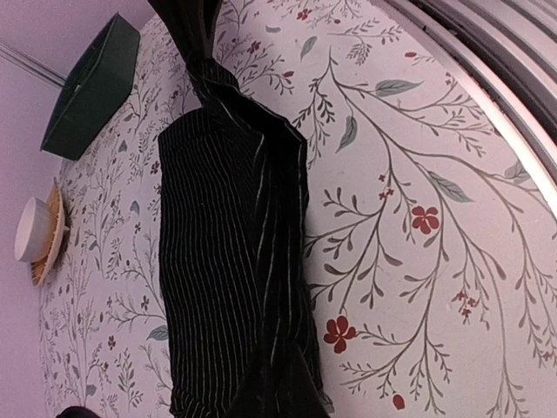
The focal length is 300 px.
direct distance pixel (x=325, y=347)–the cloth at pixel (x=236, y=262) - 8 cm.
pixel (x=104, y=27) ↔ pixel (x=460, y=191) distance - 77 cm.
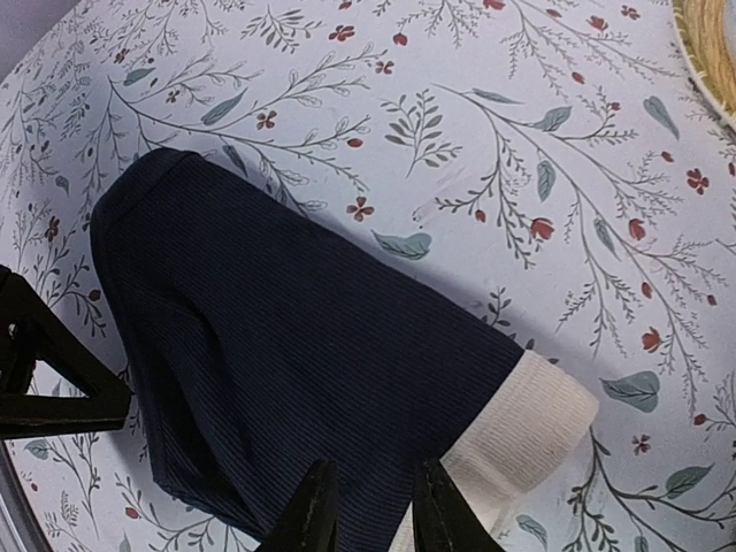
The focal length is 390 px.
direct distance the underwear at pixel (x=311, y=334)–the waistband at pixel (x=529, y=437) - 9 cm.
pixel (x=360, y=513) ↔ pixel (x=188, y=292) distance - 12 cm.
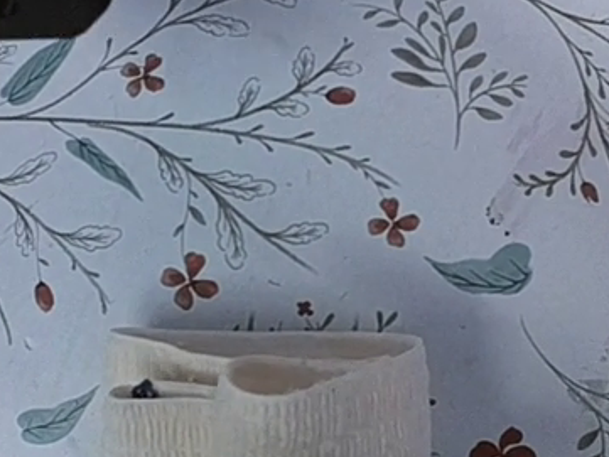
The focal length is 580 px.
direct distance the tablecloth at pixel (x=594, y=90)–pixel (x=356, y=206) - 8 cm.
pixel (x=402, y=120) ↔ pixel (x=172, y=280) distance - 7 cm.
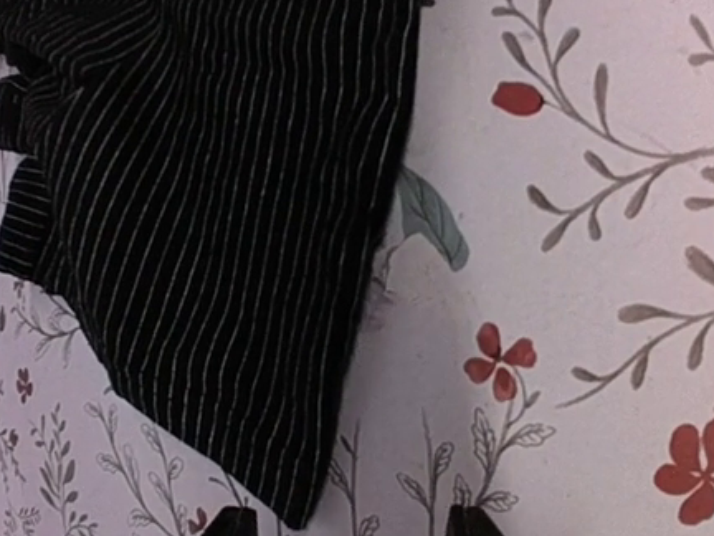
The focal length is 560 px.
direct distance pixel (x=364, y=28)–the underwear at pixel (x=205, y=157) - 6 cm.
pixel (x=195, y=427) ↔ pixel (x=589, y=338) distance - 10 cm.
